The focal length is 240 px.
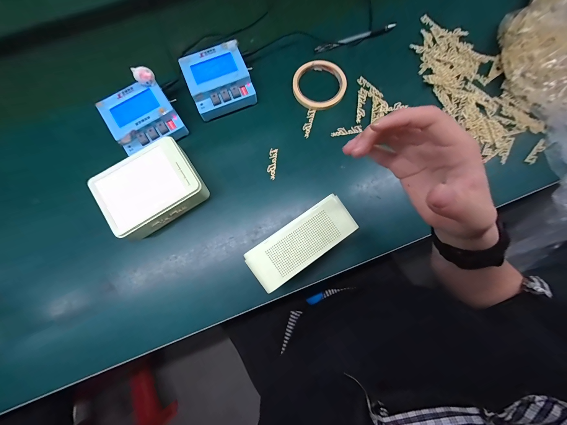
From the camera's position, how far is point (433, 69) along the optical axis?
440 mm

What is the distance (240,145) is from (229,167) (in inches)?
1.70

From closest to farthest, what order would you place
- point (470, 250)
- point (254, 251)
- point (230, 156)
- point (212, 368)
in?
point (470, 250) → point (254, 251) → point (230, 156) → point (212, 368)

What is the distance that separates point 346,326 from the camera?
0.490m

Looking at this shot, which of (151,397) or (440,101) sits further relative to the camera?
(151,397)

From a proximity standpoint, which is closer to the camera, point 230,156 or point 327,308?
point 230,156

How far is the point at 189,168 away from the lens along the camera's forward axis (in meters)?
0.357

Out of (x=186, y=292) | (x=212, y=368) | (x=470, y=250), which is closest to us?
(x=470, y=250)

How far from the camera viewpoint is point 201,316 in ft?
1.218

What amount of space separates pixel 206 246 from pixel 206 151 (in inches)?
6.52

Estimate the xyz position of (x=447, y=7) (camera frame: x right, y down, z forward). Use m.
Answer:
(0.451, -0.565, 0.655)

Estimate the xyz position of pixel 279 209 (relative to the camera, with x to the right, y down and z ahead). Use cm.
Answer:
(-0.7, -0.5, 39.6)

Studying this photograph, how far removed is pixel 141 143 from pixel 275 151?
218mm

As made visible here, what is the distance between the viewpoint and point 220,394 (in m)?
1.121

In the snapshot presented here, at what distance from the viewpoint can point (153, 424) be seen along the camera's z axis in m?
0.834

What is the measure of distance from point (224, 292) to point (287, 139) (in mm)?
279

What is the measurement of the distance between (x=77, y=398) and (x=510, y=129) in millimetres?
1599

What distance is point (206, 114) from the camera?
40.5cm

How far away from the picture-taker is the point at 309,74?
0.443 metres

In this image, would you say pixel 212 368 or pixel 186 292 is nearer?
pixel 186 292

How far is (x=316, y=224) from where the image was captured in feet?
0.954

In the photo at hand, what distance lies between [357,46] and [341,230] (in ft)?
1.241

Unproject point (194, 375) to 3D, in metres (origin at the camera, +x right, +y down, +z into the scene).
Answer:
(-0.416, 0.766, 1.117)
